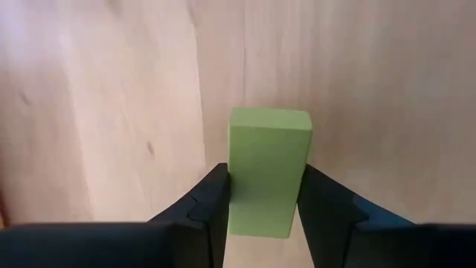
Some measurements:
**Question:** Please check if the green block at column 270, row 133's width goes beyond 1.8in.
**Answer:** no

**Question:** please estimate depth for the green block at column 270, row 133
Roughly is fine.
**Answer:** 3in

